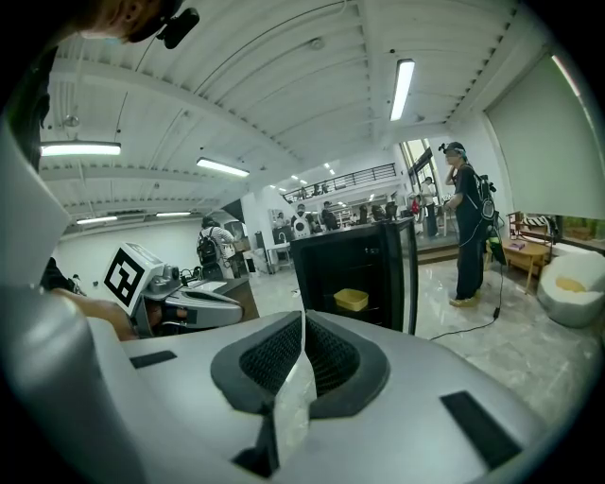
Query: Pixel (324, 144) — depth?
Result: Depth: 2.9 meters.
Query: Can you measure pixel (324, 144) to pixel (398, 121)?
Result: Close to 1.7 meters.
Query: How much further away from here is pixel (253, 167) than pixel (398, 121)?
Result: Estimated 1.2 meters.
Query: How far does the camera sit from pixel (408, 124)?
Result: Depth: 2.2 meters.
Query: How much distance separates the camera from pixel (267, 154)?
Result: Around 2.9 meters.
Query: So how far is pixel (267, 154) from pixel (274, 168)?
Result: Close to 0.7 meters.
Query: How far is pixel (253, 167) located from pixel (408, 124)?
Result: Around 3.9 meters.
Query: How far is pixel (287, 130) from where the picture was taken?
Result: Maybe 2.3 meters.
